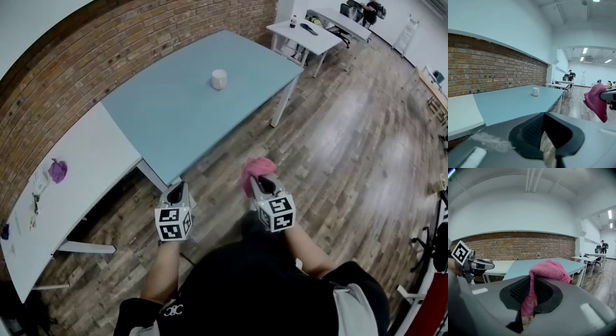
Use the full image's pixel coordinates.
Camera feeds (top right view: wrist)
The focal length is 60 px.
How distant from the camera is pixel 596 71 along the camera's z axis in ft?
12.810

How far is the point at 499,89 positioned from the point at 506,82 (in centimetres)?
17.4

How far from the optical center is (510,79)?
106.8cm

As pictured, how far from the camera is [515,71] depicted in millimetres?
1117

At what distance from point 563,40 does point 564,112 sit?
7.508ft

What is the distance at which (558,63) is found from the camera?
265.0 centimetres

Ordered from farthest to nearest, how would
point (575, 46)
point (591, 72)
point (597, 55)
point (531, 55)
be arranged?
point (591, 72), point (597, 55), point (575, 46), point (531, 55)

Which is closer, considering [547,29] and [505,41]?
[505,41]

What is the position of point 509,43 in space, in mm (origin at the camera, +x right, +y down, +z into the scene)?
(-342, -579, 794)

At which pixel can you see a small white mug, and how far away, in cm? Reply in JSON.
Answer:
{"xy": [536, 91], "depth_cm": 71.0}

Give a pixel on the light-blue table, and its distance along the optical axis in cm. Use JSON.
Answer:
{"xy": [511, 101], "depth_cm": 57.1}

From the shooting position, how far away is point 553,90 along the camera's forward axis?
3.393 ft

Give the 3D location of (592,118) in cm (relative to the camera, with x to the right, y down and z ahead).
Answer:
(147.1, 91.8, 103.9)

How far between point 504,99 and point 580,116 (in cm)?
177.4

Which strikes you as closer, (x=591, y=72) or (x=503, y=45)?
(x=503, y=45)

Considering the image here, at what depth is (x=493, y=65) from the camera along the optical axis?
806mm

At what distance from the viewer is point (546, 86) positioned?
212.8 centimetres

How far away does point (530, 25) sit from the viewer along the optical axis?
1004 mm

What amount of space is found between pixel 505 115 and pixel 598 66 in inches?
286.38
